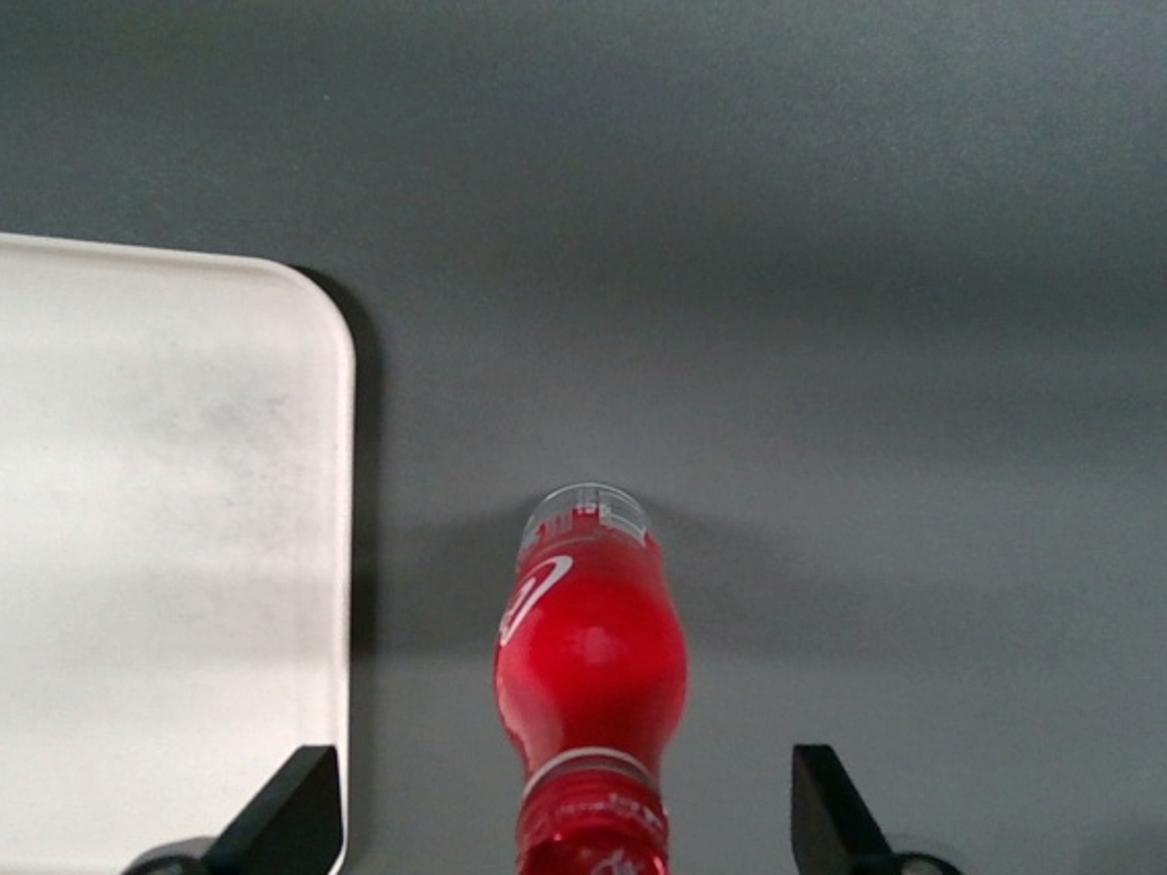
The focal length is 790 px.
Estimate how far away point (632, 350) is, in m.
0.289
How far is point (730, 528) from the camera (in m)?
0.309
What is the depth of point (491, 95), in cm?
26.5
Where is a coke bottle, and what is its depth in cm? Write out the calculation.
Pixel: (587, 696)
Edge pixels: (499, 714), (683, 714)
Size in the image = 683 - 499 = 184 px
Actual size ≈ 4.4 cm
Depth = focal length × actual size / size in the image = 790 × 4.4 / 184 = 18.9 cm
